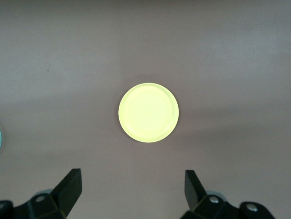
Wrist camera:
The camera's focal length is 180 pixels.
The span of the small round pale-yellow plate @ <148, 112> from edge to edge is 186 millimetres.
